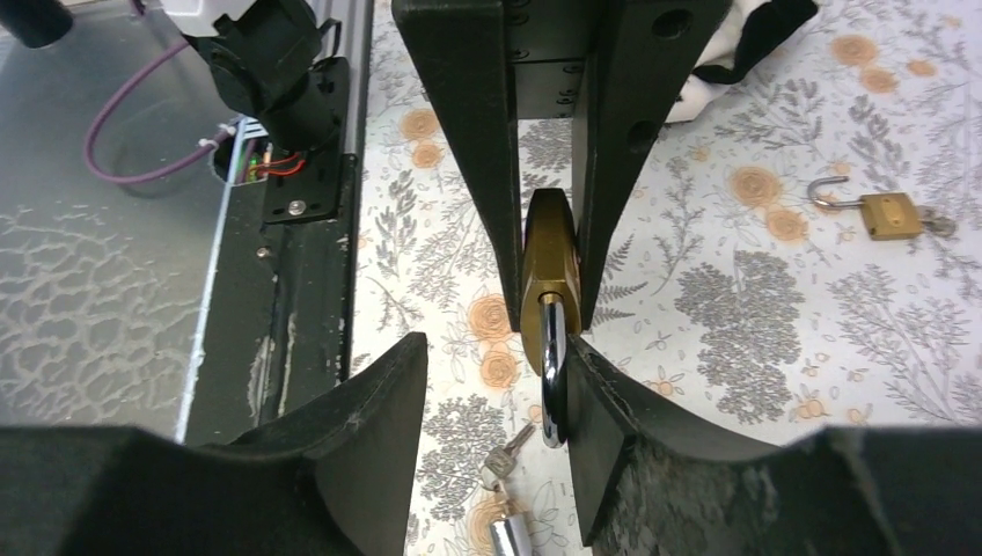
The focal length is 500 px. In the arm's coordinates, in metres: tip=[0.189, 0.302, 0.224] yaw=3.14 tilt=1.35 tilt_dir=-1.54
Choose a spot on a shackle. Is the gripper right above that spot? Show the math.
Shackle: pixel (555, 383)
Spot straight below the gripper: (540, 452)
Gap right in the image ≈ 0.018 m
Gap up in the image ≈ -0.016 m (measured in the arm's xy plane; from this camera angle, the point appears above the landing spot)
Image right, in the arm's axes = (cos(yaw), sin(yaw)) = (cos(3.14), sin(3.14)) = (-1.000, 0.002)
Image up, in the arm's axes = (-sin(yaw), cos(yaw)) = (-0.002, -1.000)
Move = gap right × image right + gap up × image up = 0.018 × (-1.000, 0.002) + (-0.016) × (-0.002, -1.000) = (-0.018, 0.016) m
Goal = tip + move = (0.189, 0.302) + (-0.018, 0.016) = (0.171, 0.318) m
Distance to move = √((-0.018)² + 0.016²) = 0.024 m
Lined up (within 0.02 m)? 0.024 ≥ 0.02, so no
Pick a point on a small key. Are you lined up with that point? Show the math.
Small key: pixel (506, 458)
Spot straight below the gripper: (540, 452)
Gap right in the image ≈ -0.023 m
Gap up in the image ≈ -0.003 m
Image right, in the arm's axes = (cos(yaw), sin(yaw)) = (cos(3.14), sin(3.14)) = (-1.000, 0.002)
Image up, in the arm's axes = (-sin(yaw), cos(yaw)) = (-0.002, -1.000)
Move = gap right × image right + gap up × image up = -0.023 × (-1.000, 0.002) + (-0.003) × (-0.002, -1.000) = (0.023, 0.003) m
Goal = tip + move = (0.189, 0.302) + (0.023, 0.003) = (0.212, 0.305) m
Distance to move = √(0.023² + 0.003²) = 0.023 m
Lined up (within 0.02 m)? 0.023 ≥ 0.02, so no
